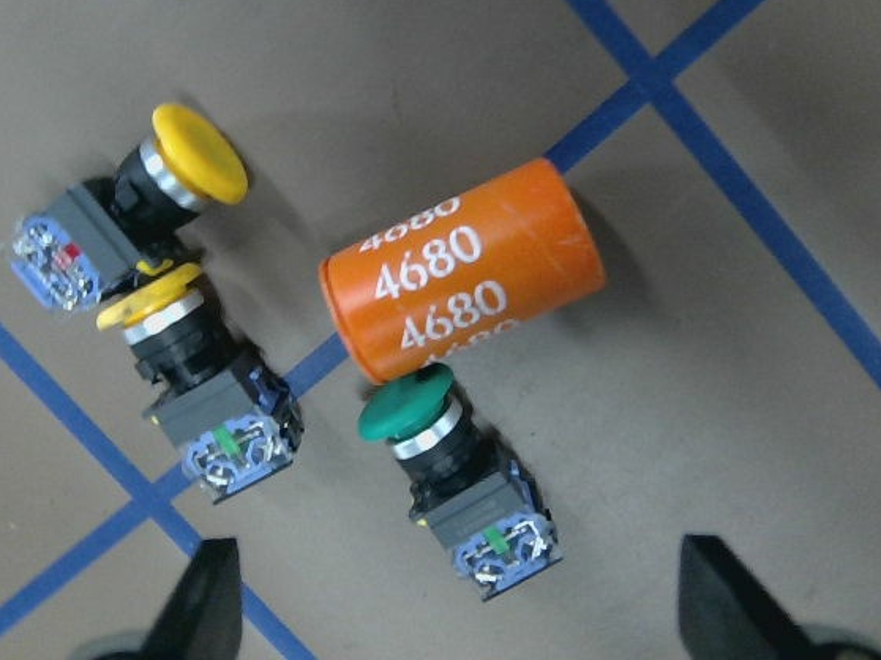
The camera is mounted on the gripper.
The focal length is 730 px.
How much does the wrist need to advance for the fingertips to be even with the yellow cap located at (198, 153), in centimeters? 7.7 centimeters
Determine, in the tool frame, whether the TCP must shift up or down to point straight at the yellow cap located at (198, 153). up
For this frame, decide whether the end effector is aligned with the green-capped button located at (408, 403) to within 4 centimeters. yes
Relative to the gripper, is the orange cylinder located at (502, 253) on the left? no
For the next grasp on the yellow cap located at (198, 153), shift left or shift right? left
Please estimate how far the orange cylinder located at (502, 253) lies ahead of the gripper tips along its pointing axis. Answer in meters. 0.060 meters
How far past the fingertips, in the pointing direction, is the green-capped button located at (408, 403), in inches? 3.1 inches
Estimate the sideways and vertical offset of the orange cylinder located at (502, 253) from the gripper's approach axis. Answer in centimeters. right by 1.6 centimeters / up by 6.1 centimeters
